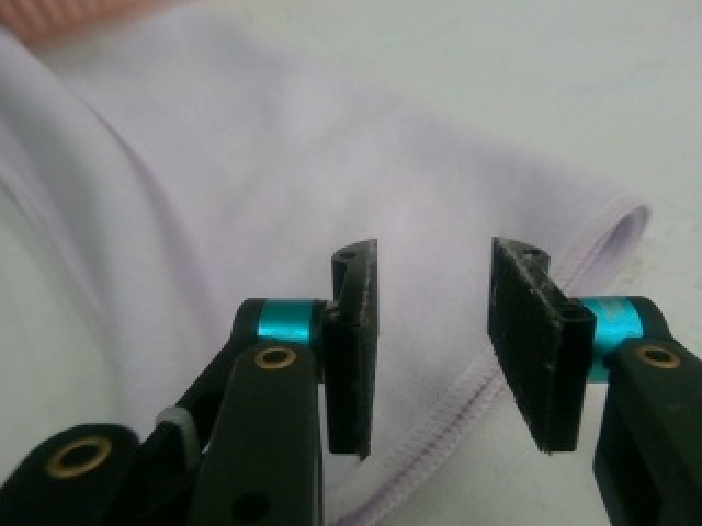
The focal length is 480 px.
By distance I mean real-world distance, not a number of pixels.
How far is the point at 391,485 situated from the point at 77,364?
0.14 metres

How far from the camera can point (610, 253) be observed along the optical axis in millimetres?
170

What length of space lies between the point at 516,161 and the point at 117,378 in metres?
0.18

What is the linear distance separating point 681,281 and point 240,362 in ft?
0.54

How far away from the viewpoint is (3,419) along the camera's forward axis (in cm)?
18.4

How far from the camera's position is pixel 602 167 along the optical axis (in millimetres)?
212

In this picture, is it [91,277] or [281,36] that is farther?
[281,36]

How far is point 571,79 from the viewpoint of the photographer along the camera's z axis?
10.53 inches

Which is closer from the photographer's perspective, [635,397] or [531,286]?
[635,397]

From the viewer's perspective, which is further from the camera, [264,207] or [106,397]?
[264,207]

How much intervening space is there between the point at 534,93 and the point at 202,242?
19.8cm

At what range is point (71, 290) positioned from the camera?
0.23m

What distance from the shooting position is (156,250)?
0.699 feet

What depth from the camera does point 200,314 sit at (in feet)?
0.63

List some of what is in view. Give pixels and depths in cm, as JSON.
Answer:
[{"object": "towel", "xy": [284, 198], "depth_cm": 23.6}]

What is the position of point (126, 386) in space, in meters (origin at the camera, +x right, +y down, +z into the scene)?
(-0.077, 0.042, 0.169)

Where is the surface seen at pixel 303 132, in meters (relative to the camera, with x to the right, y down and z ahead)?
(-0.026, -0.073, 0.269)

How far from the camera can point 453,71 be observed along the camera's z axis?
11.79 inches
